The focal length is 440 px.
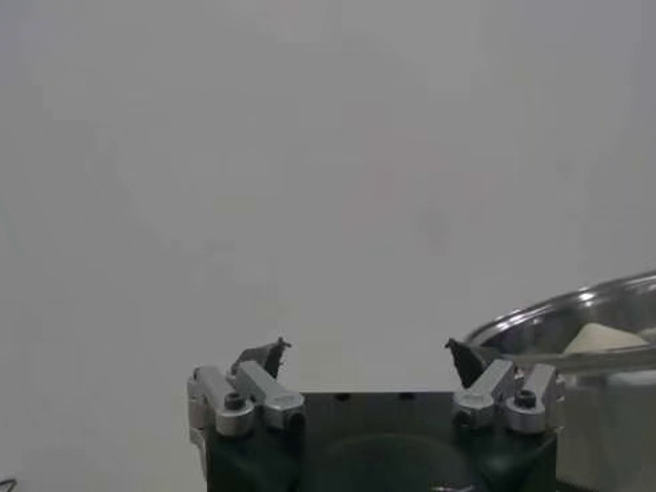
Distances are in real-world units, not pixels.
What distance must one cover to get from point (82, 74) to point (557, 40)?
0.733 metres

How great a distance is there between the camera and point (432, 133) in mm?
676

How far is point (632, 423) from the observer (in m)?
0.186

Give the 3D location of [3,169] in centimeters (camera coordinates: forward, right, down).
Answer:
(57.7, -41.7, -9.8)

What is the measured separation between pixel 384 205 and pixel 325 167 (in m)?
0.102

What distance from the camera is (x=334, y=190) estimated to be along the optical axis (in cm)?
64.2

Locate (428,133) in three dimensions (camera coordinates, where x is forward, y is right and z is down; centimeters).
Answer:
(67.6, 15.5, -17.3)

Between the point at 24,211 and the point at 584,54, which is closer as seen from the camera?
the point at 24,211

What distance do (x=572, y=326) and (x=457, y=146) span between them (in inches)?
15.72

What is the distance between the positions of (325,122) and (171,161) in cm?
22.4

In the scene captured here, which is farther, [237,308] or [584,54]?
[584,54]

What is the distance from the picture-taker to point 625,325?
13.51 inches

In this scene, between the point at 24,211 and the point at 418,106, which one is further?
the point at 418,106

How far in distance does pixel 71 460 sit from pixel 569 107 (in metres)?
0.886

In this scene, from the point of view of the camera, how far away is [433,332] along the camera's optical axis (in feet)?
2.098

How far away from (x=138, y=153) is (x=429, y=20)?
48.5cm

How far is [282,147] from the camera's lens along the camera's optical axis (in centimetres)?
63.8

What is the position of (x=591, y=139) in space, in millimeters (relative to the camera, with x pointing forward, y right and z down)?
(715, 437, -176)

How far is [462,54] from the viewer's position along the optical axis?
2.284 ft

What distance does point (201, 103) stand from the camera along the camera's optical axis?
62.2cm

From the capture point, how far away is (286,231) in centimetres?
62.3
